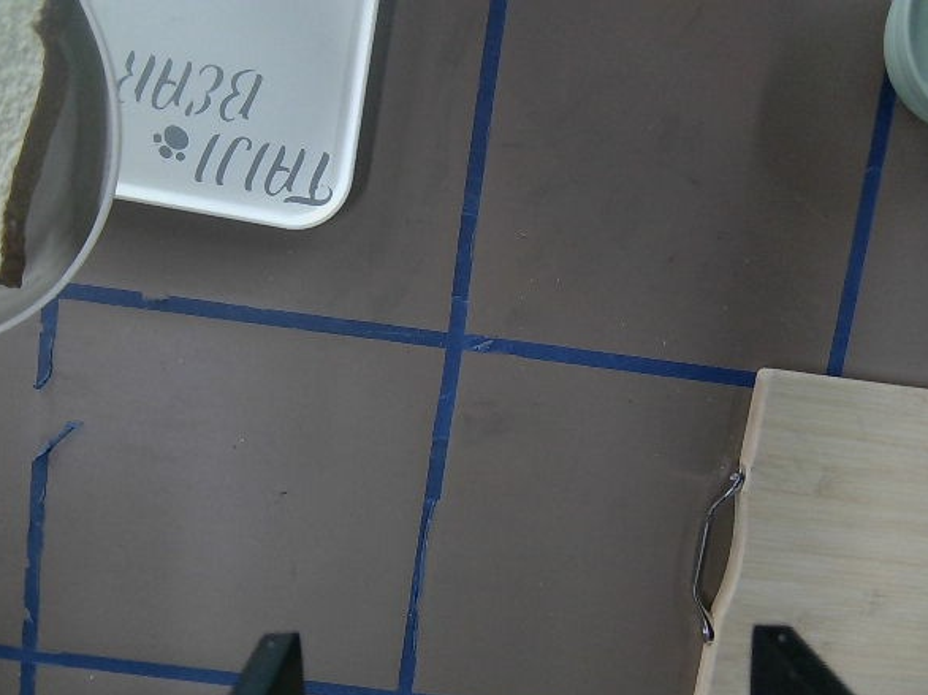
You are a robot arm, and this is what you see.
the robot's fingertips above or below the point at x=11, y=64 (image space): below
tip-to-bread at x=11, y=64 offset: left 17cm, then up 16cm, then forward 12cm
